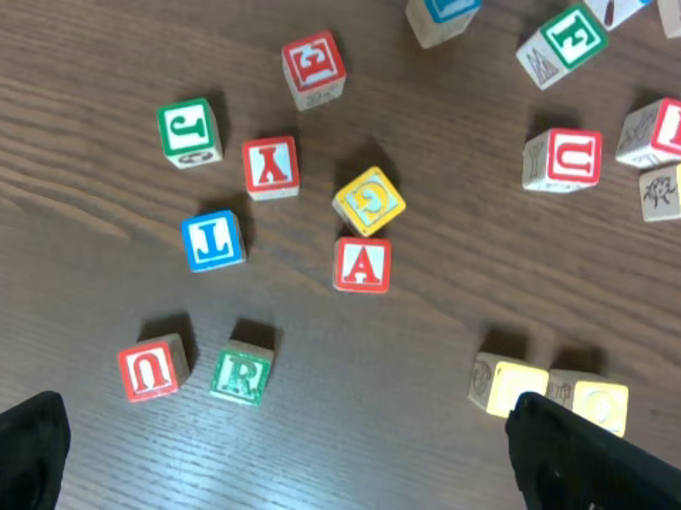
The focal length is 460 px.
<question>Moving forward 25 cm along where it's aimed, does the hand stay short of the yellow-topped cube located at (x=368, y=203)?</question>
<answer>Nope.</answer>
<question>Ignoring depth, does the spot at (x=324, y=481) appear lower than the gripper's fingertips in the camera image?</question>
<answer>Yep.</answer>
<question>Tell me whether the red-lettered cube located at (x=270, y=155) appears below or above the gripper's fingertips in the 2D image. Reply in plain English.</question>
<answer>The red-lettered cube located at (x=270, y=155) appears above the gripper's fingertips in the 2D image.</answer>
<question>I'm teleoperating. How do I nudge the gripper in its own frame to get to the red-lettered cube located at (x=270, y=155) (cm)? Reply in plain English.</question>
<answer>0.8 cm to the left, 0.8 cm up and 19.1 cm forward.</answer>
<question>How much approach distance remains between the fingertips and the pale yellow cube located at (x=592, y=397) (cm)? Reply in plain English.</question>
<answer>Estimated 12.5 cm.</answer>
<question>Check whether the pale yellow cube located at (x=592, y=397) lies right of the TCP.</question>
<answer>Yep.</answer>
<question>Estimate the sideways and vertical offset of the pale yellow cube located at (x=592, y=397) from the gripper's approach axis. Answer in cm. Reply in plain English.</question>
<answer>It's 17.2 cm to the right and 11.1 cm down.</answer>
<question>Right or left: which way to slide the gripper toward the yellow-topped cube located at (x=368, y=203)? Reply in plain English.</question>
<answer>Going by the photo, right.</answer>
